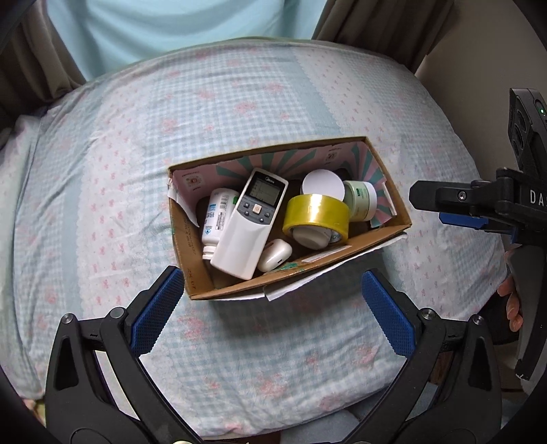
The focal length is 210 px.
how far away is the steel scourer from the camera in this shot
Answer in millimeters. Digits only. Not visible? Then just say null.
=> null
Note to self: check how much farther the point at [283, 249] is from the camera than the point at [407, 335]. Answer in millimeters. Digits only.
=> 241
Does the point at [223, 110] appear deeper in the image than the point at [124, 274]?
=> Yes
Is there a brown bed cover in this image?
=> No
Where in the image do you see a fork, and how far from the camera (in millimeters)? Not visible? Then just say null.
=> null
